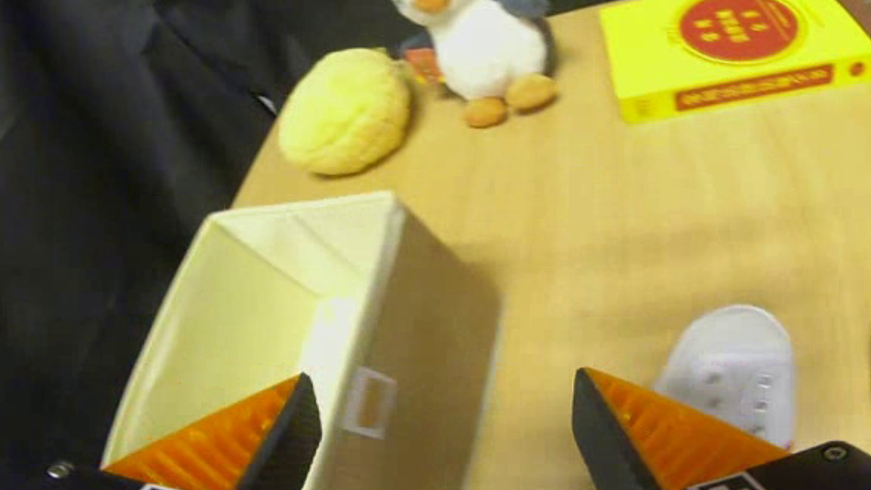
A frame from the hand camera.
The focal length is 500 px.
Tell me if the storage box @ x=322, y=290 is up or down from the yellow bumpy ball @ x=342, y=117 in this photo.
A: down
B: up
A
From the camera's view, to reach the yellow book @ x=732, y=40, which way must the yellow bumpy ball @ x=342, y=117 travel horizontally?
A: left
B: right
B
Is the yellow bumpy ball @ x=342, y=117 less than 6 cm wide from edge to edge?
A: No
B: Yes
A
What 3D move in camera directions (left/right, up/down, forward/back) takes the yellow book @ x=732, y=40 to the position of the storage box @ x=322, y=290?
A: right 39.0 cm, then down 27.3 cm, then forward 4.9 cm
B: right 39.0 cm, then up 27.3 cm, then forward 4.9 cm
C: left 39.0 cm, then down 27.3 cm, then forward 4.9 cm
D: left 39.0 cm, then up 27.3 cm, then forward 4.9 cm
C
If the robot picked up the yellow book @ x=732, y=40, which horizontal direction would it need to carry it to reach the plush penguin @ x=486, y=29?
A: left
B: right
A
In the image, going from the yellow bumpy ball @ x=342, y=117 to the plush penguin @ x=486, y=29, is the direction up or down?
A: up
B: down
A
